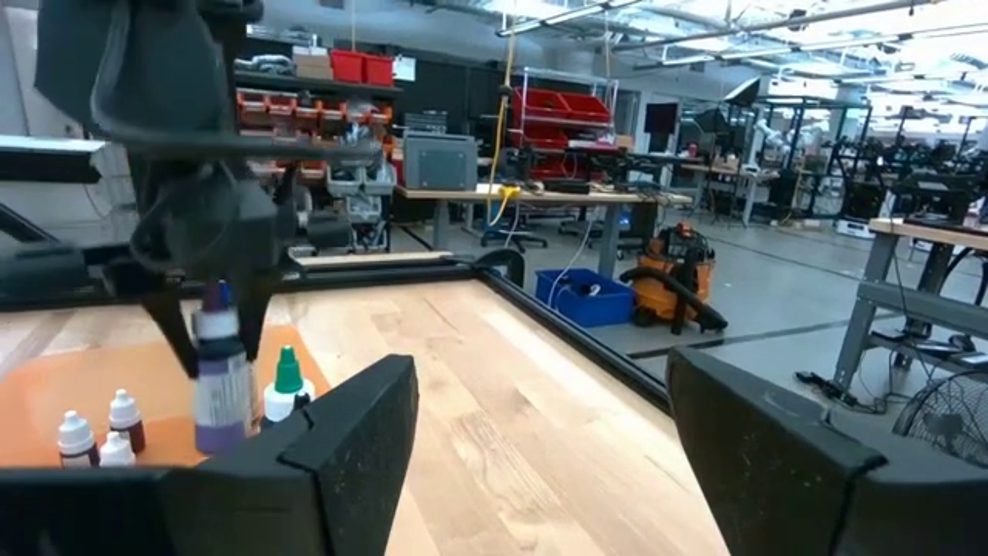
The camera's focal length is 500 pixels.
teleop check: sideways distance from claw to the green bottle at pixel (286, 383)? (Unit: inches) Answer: left by 5.2
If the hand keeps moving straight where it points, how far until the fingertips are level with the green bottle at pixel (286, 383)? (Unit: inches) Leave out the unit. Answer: 5.9
